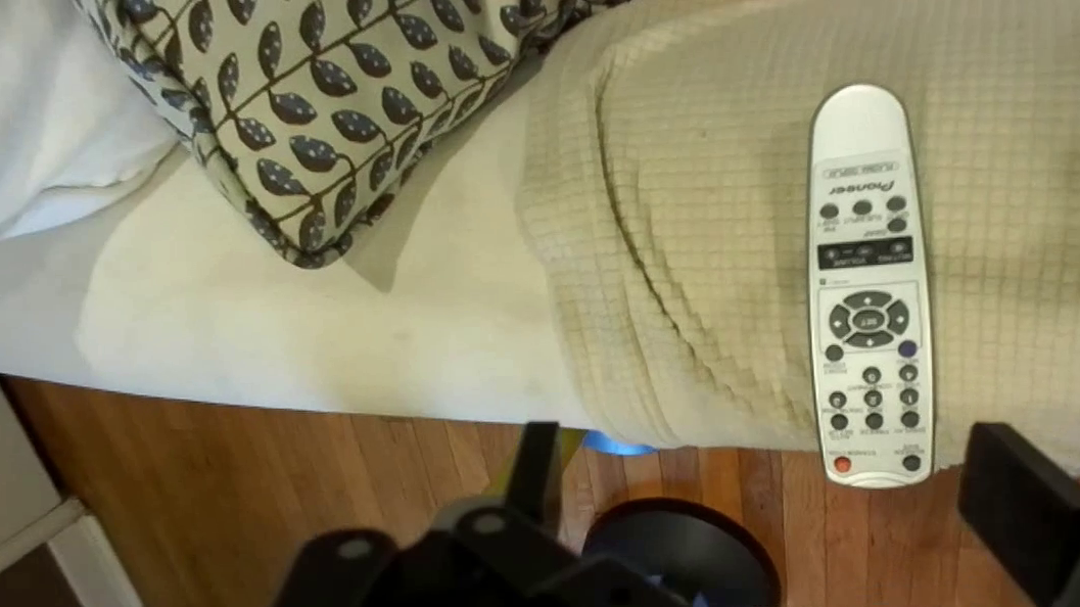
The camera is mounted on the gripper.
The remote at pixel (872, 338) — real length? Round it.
16 cm
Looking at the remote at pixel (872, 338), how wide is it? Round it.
4 cm
